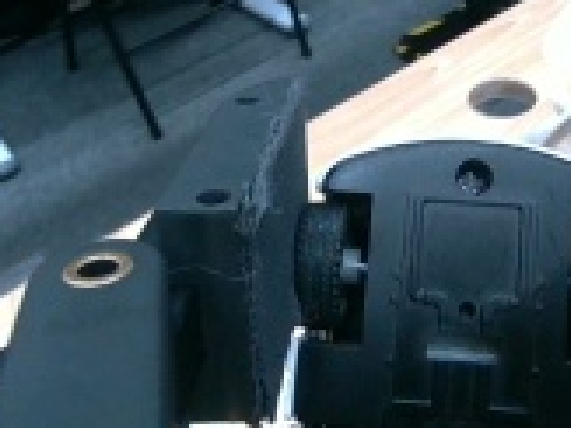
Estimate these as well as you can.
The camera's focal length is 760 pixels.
Query: From the camera, how far is the spot at (145, 264)? Round it.
Result: 8 centimeters
Query: Determine whether the spot at (558, 5) or the spot at (89, 321) is closer to the camera.
Result: The spot at (89, 321)
Query: From the camera's point of view, is the spot at (331, 335) more than 24 centimeters away? Reply YES or NO.
Result: NO
Query: In terms of distance to the camera, which is greater: the spot at (516, 159) or the spot at (36, 359)?
Result: The spot at (516, 159)
Query: Find the depth of the spot at (229, 289). Round it.
Result: 8 centimeters
